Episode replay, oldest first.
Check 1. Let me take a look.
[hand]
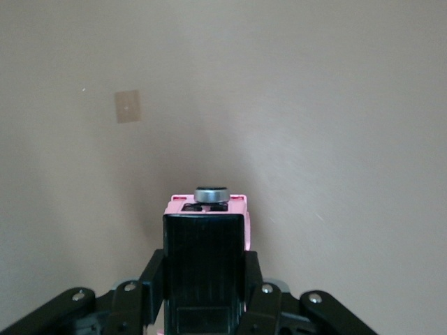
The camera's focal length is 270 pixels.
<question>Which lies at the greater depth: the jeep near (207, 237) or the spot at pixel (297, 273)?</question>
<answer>the spot at pixel (297, 273)</answer>
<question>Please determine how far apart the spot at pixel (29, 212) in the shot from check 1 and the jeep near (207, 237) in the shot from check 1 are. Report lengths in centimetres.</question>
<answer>approx. 20.5cm</answer>
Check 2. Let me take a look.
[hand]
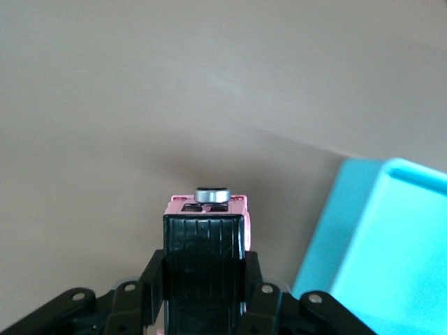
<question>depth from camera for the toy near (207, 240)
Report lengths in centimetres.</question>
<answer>approx. 14.2cm</answer>
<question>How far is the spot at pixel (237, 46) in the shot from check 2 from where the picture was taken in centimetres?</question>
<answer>approx. 30.8cm</answer>
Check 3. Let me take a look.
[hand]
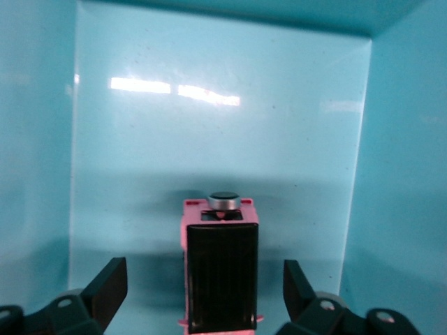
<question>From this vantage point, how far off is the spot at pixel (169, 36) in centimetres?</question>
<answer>approx. 19.4cm</answer>
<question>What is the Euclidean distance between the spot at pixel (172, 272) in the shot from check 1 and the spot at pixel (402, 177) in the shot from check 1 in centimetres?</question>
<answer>approx. 21.1cm</answer>
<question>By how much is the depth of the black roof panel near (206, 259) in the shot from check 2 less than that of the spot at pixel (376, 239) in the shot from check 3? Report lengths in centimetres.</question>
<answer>4.8cm</answer>
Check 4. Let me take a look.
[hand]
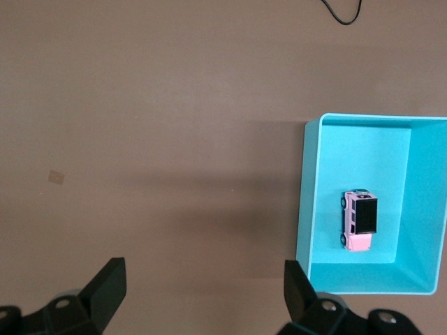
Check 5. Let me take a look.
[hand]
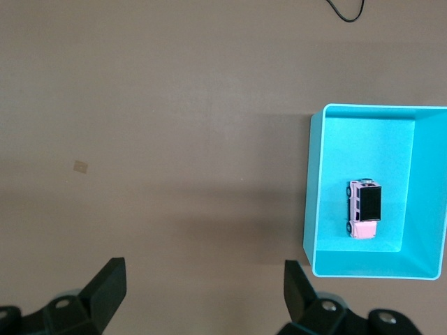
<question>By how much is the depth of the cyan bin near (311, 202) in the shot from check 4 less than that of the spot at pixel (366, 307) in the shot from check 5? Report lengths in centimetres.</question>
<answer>13.9cm</answer>
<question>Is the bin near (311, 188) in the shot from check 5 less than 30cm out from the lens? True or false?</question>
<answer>false</answer>
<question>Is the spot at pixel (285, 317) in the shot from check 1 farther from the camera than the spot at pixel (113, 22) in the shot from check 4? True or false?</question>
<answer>false</answer>
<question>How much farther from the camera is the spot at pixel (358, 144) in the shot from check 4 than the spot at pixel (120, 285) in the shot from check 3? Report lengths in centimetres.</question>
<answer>40.8cm</answer>
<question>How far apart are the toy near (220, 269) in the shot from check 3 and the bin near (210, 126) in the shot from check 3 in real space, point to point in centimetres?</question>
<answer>approx. 10.2cm</answer>
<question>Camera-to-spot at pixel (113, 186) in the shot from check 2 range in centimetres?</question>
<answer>approx. 33.4cm</answer>
